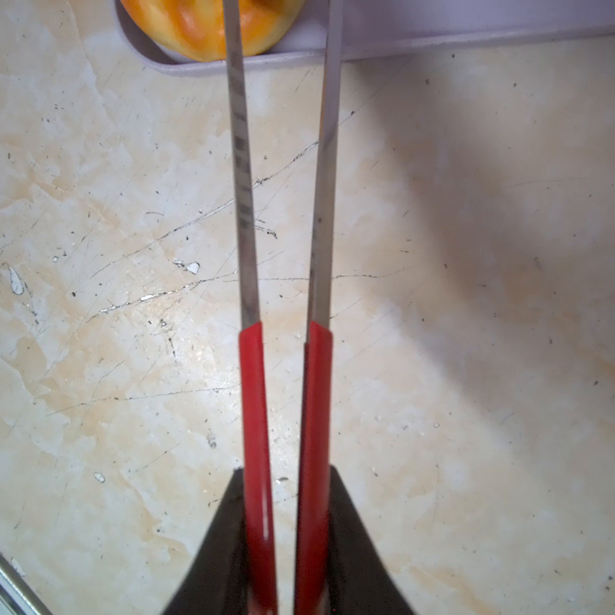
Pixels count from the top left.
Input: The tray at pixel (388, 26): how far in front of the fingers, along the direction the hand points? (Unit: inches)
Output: 5.1in forward.
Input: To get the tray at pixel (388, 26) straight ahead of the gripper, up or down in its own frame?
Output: Shift up.
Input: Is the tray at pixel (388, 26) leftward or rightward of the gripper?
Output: For the tray at pixel (388, 26), it's right.
